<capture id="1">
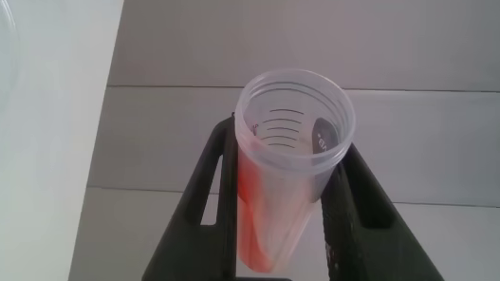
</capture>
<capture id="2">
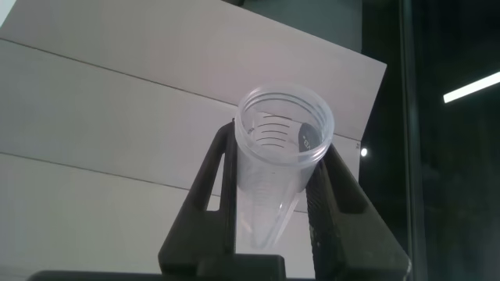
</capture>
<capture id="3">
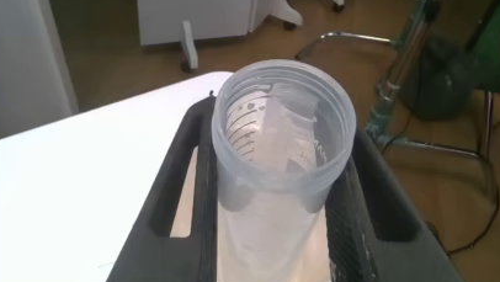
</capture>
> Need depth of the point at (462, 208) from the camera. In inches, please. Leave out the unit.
45.8
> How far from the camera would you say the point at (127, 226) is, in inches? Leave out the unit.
9.0
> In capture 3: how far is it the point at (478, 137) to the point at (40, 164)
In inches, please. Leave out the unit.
55.6
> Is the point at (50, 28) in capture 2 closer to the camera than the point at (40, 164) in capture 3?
No.
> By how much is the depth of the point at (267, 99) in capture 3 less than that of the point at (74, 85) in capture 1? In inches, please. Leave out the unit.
7.8
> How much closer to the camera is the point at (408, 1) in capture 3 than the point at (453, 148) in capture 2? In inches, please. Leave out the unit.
29.0
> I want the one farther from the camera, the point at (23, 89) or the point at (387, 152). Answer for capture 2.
point at (387, 152)
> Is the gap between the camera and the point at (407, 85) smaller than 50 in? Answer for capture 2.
No.
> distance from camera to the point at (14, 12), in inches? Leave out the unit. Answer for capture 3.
29.5
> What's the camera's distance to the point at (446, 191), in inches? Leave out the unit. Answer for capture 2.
100.1
